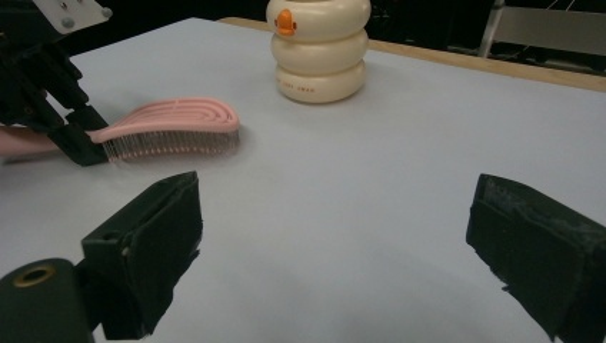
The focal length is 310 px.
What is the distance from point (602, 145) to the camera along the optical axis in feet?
0.81

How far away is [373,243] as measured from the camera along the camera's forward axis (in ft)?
0.64

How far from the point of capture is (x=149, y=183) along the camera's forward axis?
252 millimetres

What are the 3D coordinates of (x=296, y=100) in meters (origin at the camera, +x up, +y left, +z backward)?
(0.077, 0.006, -0.342)

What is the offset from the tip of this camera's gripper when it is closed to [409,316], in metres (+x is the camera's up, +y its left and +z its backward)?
(-0.068, -0.046, -0.046)

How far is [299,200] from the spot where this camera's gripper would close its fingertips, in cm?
11.5

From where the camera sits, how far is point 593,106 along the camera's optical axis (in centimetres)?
29.3

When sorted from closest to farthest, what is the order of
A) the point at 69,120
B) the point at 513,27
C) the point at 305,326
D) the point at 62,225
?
the point at 305,326
the point at 62,225
the point at 69,120
the point at 513,27

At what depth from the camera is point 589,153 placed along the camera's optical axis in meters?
0.24

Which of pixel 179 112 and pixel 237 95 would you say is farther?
pixel 237 95

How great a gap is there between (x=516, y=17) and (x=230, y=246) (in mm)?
1697

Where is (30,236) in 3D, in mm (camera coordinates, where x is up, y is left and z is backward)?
(-46, 191, -217)

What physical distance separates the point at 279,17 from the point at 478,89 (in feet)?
0.74

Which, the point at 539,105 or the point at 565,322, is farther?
the point at 539,105

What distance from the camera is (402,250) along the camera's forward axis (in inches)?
7.41

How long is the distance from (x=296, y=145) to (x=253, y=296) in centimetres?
14.3

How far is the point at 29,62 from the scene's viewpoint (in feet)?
0.79

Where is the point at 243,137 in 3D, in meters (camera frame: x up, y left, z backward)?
(0.031, 0.055, -0.293)

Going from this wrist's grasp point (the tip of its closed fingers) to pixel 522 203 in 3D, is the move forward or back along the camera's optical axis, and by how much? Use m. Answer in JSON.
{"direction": "back", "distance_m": 0.041}

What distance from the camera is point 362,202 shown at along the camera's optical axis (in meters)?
0.22

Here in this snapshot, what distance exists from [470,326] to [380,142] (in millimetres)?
159

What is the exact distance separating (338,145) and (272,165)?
61 millimetres

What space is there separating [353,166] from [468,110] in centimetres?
14.3

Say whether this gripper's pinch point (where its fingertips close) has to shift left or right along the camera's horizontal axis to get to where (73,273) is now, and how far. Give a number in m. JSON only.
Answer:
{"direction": "left", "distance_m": 0.052}

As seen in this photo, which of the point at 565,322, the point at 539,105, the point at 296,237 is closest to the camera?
the point at 565,322

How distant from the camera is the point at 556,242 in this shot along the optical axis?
0.206 ft

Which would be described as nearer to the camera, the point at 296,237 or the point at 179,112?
the point at 296,237
